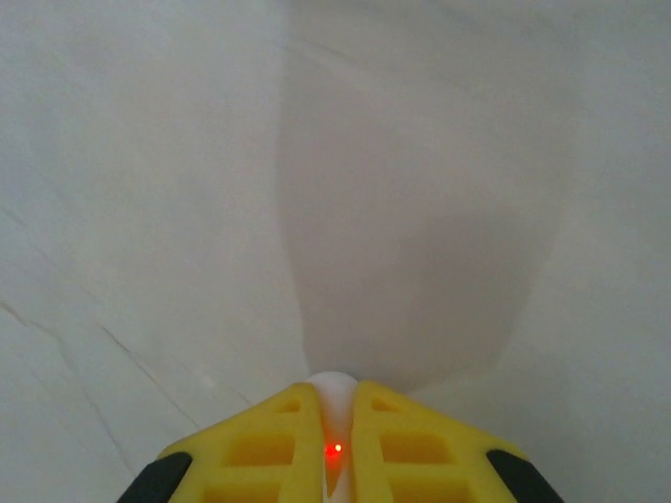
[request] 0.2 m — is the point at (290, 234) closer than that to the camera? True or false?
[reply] True
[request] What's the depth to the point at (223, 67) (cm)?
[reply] It's about 10.9 cm away.
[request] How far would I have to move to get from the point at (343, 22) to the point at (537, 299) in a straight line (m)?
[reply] 0.079 m or so.
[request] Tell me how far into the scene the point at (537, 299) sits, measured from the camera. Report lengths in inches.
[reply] Its depth is about 3.4 in.
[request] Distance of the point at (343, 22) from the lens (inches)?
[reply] I'd estimate 3.9 in.
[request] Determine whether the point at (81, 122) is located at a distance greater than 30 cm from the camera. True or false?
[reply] False
